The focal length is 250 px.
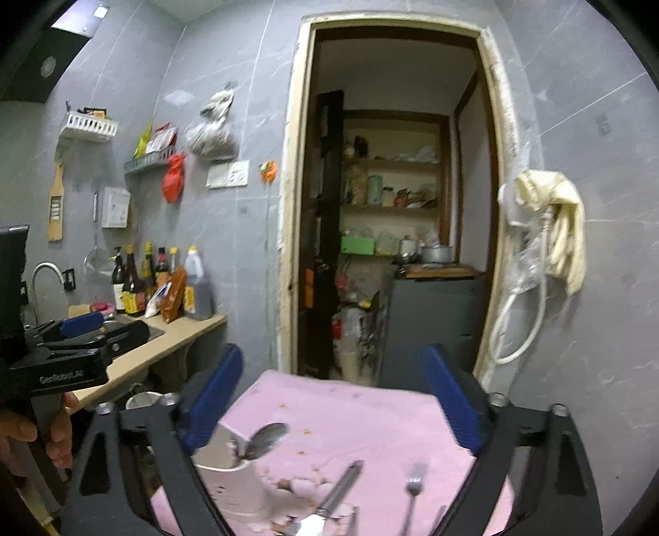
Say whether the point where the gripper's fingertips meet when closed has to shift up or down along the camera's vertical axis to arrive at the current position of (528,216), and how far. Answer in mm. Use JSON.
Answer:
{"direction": "up", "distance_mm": 200}

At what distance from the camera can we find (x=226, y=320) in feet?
2.839

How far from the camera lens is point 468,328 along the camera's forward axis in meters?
1.062

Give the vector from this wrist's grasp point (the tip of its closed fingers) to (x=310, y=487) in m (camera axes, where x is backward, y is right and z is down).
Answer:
(-0.127, -0.030, 0.245)

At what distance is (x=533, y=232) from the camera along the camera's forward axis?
0.499 metres

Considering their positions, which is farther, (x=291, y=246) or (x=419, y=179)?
(x=419, y=179)

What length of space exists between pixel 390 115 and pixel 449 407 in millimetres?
2146

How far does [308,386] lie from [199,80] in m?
1.208

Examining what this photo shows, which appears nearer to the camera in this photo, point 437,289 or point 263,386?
point 263,386

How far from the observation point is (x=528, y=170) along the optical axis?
452 millimetres

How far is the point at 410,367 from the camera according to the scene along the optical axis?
1124 mm

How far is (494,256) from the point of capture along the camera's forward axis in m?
0.715

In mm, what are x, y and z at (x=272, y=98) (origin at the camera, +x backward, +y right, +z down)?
(-694, -206, -619)

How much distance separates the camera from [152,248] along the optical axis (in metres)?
0.889

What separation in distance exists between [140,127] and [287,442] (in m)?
1.318

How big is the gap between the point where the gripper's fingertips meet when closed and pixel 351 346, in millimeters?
1632

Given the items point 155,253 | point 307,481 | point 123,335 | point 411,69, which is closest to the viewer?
point 123,335

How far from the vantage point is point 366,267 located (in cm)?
205.8

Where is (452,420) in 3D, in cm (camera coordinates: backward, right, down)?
(-8.1, 4.8, 5.6)

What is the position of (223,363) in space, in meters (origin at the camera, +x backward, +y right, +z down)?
(-0.094, -0.045, 0.035)

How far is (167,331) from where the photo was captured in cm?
66.4

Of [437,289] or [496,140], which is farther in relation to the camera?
[437,289]

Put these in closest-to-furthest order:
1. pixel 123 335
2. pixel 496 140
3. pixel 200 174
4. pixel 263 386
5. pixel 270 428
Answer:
pixel 123 335, pixel 270 428, pixel 263 386, pixel 496 140, pixel 200 174

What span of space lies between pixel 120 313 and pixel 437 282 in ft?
4.396

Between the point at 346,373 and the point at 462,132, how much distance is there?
1941 millimetres

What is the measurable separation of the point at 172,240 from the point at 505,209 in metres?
1.167

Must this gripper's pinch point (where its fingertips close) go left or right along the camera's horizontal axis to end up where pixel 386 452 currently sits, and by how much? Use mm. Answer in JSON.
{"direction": "right", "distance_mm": 85}
